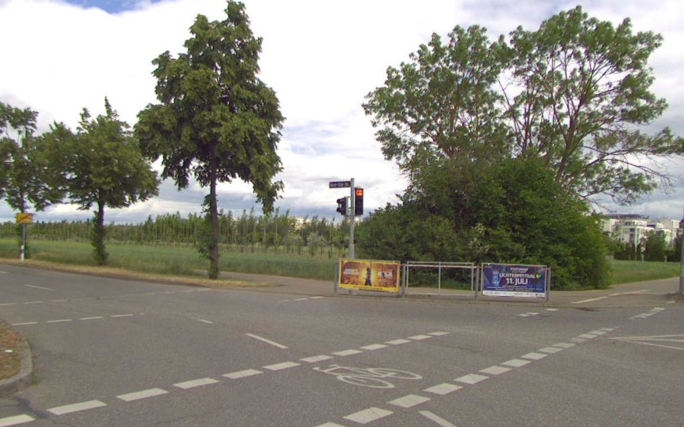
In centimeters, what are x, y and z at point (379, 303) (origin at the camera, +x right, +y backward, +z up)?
(97, -1487, -229)

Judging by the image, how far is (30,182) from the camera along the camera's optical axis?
3805 cm

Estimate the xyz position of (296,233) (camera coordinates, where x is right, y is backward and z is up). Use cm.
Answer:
(-542, -6469, -230)

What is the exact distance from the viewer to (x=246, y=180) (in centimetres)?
2300

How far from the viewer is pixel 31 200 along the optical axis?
37.6m

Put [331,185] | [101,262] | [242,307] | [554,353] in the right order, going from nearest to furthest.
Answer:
[554,353]
[242,307]
[331,185]
[101,262]

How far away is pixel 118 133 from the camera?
2833cm

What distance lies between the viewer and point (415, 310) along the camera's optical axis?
13643 millimetres

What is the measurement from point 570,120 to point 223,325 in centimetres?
2774

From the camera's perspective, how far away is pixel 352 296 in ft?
53.7

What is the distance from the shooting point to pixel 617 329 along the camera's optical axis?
37.2ft

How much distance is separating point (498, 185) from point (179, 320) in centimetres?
1591

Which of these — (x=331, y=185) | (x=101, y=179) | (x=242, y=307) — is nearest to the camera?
(x=242, y=307)

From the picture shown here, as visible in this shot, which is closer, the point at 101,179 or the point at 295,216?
the point at 101,179

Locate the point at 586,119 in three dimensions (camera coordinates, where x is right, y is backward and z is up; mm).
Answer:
(11792, -29024, 4365)

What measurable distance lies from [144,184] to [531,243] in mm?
18441

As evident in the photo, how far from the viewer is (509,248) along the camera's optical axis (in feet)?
76.6

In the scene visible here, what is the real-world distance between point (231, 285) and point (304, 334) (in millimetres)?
10516

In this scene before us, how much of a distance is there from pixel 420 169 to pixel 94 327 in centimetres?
1800

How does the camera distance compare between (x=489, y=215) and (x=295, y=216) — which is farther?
(x=295, y=216)

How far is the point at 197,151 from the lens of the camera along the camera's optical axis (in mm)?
23818

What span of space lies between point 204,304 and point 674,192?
24383 mm

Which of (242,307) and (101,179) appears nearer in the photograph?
(242,307)
